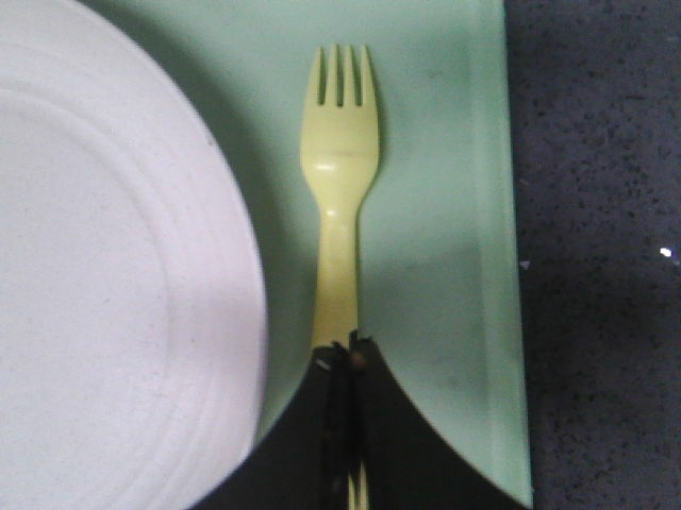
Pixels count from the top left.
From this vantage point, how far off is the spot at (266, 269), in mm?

180 mm

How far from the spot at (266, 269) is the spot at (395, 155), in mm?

59 mm

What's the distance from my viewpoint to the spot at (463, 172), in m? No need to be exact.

0.18 m

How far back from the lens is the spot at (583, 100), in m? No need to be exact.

0.18 m

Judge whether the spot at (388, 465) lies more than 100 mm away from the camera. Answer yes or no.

no

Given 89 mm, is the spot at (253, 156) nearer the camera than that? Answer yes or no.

no

